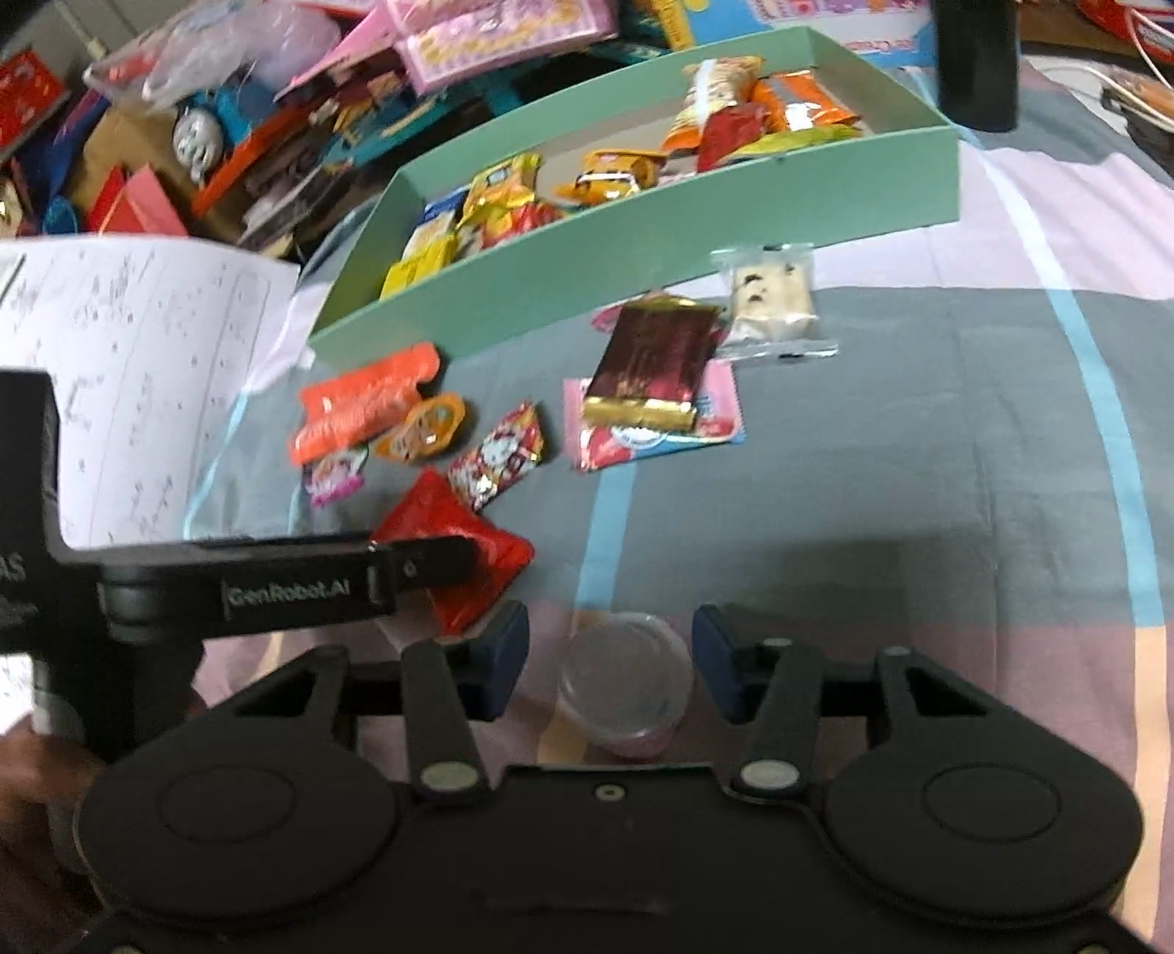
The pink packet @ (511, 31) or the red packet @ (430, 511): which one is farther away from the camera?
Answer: the pink packet
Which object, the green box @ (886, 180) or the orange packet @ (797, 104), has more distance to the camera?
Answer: the orange packet
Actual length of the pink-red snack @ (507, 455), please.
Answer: 51mm
